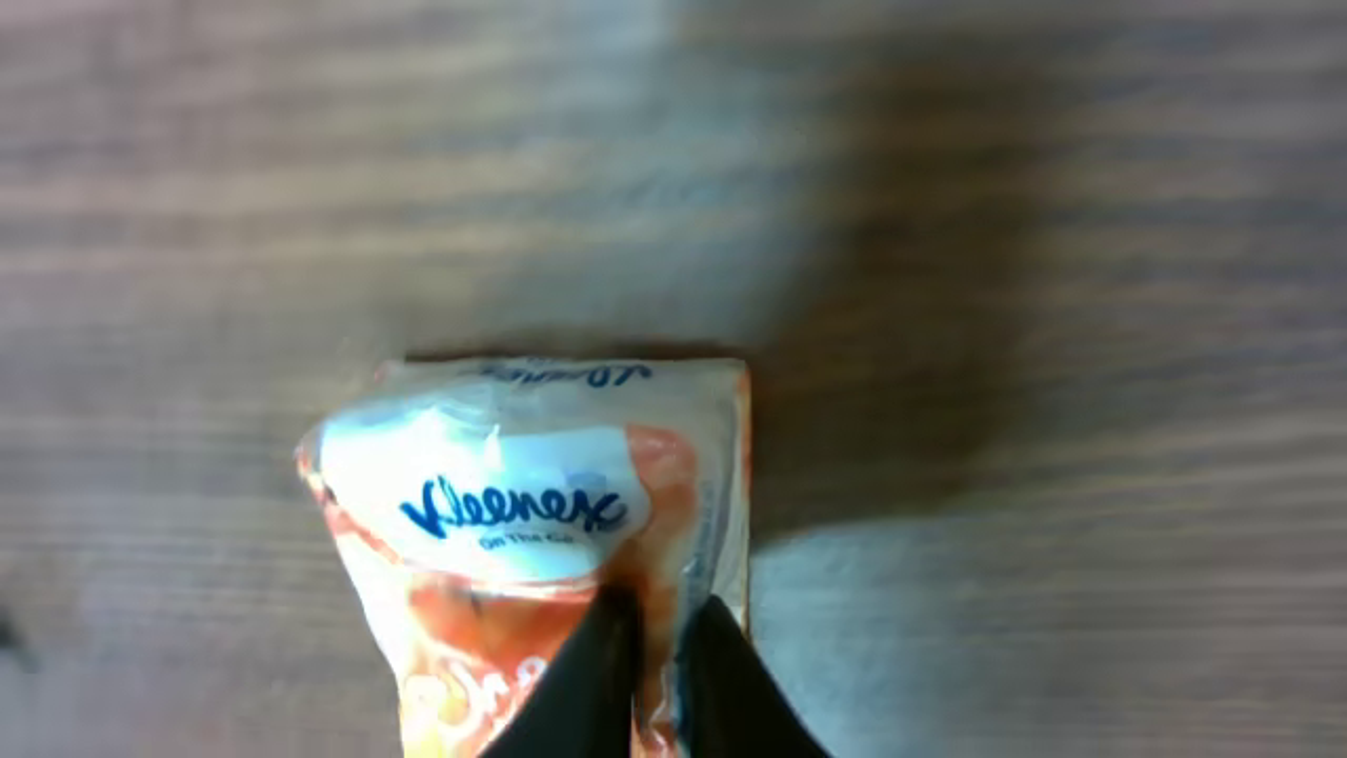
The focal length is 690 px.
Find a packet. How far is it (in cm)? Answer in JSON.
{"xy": [527, 481], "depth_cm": 7.9}
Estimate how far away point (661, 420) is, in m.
0.081
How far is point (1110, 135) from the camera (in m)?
0.072
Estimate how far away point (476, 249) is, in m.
0.091
